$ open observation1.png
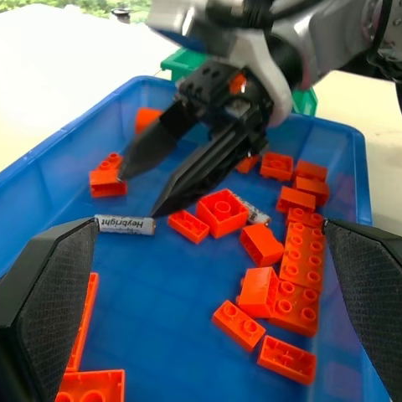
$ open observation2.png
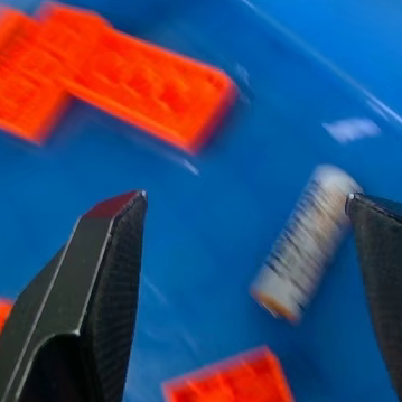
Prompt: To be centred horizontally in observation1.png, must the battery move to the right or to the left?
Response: Right

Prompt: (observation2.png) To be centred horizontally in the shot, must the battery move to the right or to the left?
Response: Left

